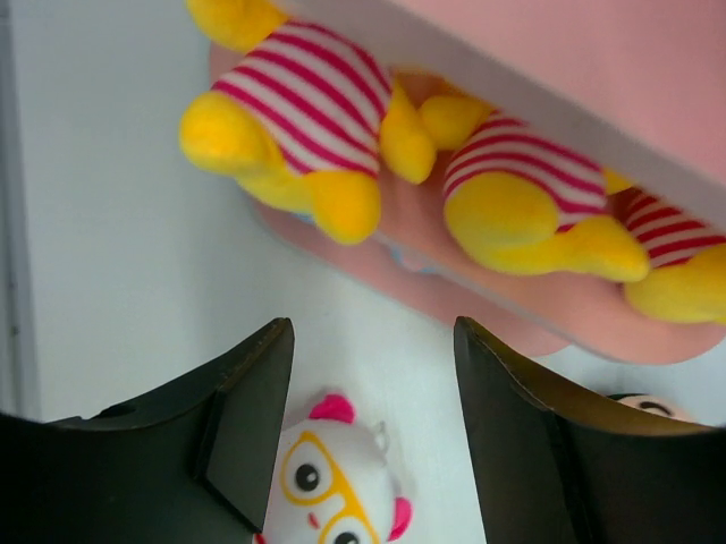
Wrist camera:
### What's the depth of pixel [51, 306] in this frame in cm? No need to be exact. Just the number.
41

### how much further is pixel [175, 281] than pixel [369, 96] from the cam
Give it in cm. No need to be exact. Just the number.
22

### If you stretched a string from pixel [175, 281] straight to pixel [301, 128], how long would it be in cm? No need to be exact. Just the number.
29

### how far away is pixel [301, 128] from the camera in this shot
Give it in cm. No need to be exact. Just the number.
20

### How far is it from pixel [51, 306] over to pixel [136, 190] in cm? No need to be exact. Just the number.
13

